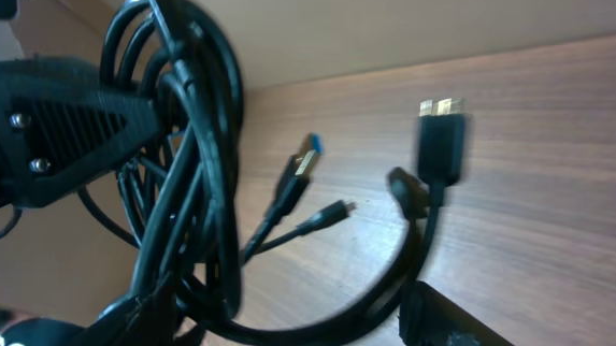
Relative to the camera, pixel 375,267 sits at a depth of 18.2in.
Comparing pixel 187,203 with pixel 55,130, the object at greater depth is pixel 55,130.
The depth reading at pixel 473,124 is 18.3in.
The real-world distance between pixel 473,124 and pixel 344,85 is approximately 12.2in.
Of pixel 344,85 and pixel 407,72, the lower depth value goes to pixel 407,72.
